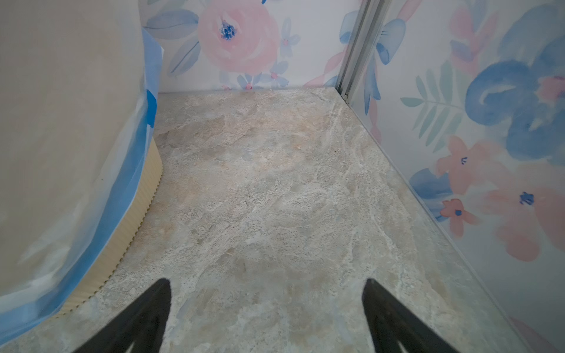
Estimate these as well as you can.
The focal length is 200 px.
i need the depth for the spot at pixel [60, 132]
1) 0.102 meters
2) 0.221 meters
1
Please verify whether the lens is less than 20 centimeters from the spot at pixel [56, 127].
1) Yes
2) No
1
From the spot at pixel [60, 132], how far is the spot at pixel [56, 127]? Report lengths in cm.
0.3 centimeters
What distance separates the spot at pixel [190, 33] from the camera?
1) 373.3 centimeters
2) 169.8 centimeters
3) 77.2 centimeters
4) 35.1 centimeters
4
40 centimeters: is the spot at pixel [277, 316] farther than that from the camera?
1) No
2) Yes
1
